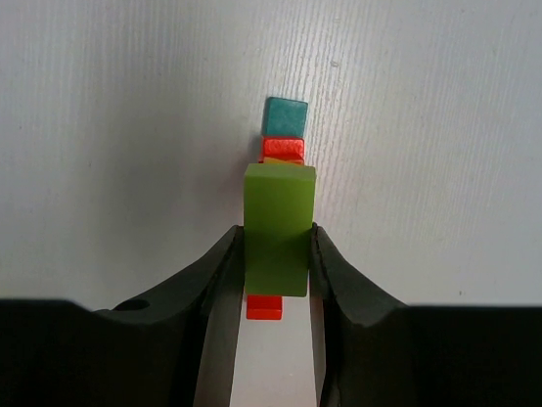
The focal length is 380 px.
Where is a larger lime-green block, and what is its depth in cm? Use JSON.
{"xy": [278, 189], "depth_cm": 13.2}
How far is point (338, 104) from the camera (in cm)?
26.5
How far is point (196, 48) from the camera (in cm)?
24.5
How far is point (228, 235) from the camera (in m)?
0.13
